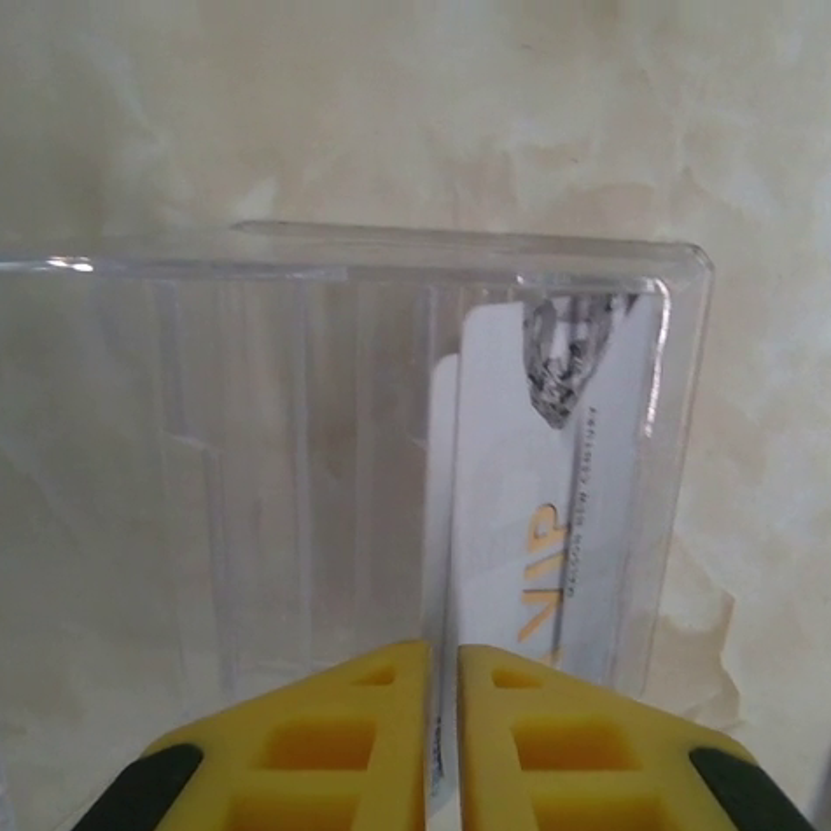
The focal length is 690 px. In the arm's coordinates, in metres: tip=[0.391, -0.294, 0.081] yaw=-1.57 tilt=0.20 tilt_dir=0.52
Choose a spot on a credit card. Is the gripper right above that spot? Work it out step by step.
Credit card: at (438, 527)
Going straight down, the gripper lands at: (454, 624)
Gap right in the image ~ -0.003 m
Gap up in the image ~ 0.016 m
Image right, in the arm's axes = (cos(yaw), sin(yaw)) = (cos(-1.57), sin(-1.57)) = (0.001, -1.000)
Image up, in the arm's axes = (-sin(yaw), cos(yaw)) = (1.000, 0.001)
Move = gap right * image right + gap up * image up = -0.003 * (0.001, -1.000) + 0.016 * (1.000, 0.001) = (0.016, 0.003) m
Goal = tip + move = (0.391, -0.294) + (0.016, 0.003) = (0.407, -0.291) m
Length of the move = sqrt(0.016**2 + 0.003**2) = 0.016 m
Lined up (within 0.02 m)? 0.016 < 0.02, so yes
